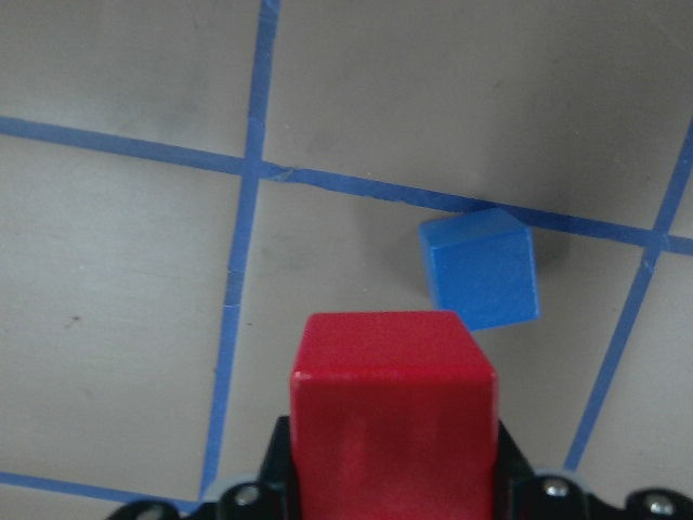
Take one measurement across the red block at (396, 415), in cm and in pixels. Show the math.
True size ≈ 4.9 cm
Edges: (290, 415), (496, 415)
Apparent size = 496 − 290 = 206 px
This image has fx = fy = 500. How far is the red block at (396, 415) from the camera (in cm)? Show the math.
Depth = focal length × true size / apparent size = 500 × 4.9 / 206 = 11.9 cm
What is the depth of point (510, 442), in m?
0.133
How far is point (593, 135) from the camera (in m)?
0.258
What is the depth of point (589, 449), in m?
0.309
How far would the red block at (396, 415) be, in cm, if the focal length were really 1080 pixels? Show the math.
Depth = focal length × true size / apparent size = 1080 × 4.9 / 206 = 25.7 cm
